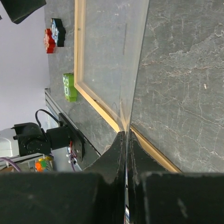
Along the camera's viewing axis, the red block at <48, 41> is 24.0 inches out.
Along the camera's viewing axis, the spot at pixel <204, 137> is 8.1 inches out.
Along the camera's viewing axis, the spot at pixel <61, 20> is 21.0 inches out.
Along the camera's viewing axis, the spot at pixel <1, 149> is 19.7 inches out.
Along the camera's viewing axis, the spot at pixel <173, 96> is 9.3 inches out.
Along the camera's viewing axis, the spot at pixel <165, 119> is 10.0 inches out.
